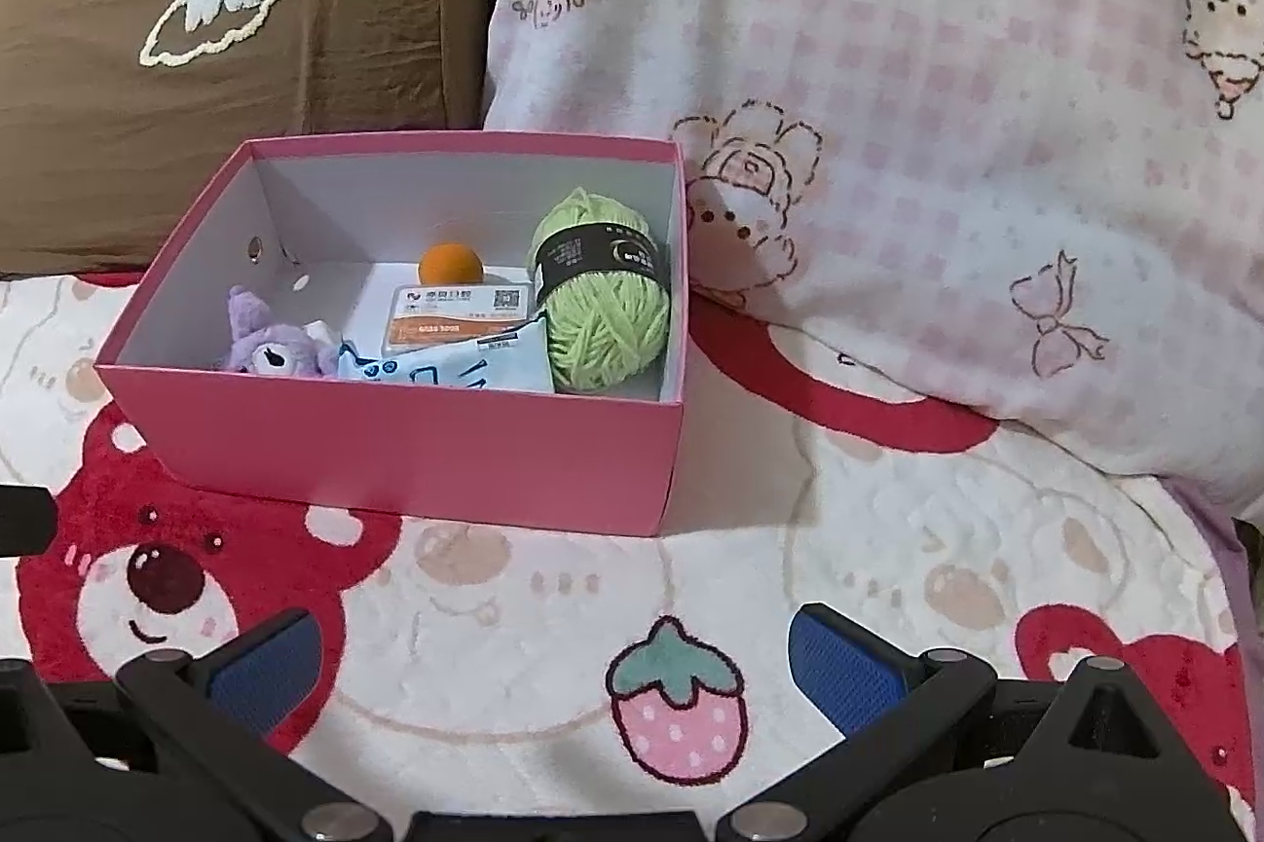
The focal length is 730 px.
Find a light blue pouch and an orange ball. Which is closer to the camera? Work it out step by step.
Light blue pouch: at (458, 364), depth: about 37.3 cm
Orange ball: at (450, 262), depth: about 44.2 cm
Compare the depths: 37.3 < 44.2
Answer: light blue pouch
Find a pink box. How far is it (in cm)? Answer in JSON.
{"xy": [409, 447], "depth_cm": 32.5}
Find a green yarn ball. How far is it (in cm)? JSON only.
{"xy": [604, 306], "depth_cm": 37.3}
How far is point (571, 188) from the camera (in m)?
0.428
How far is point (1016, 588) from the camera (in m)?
0.328
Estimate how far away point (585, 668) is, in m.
0.323
